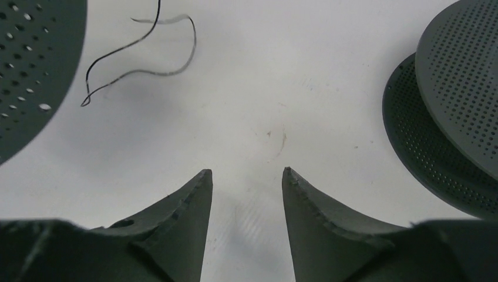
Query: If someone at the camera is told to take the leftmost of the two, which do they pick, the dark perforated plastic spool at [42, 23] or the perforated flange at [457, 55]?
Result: The dark perforated plastic spool.
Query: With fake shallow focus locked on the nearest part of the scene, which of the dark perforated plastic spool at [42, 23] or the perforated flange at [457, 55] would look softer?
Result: The perforated flange.
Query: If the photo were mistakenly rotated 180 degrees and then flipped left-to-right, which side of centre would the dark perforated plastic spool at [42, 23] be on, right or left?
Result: Left.
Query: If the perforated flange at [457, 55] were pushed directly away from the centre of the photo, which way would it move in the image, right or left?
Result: Right.
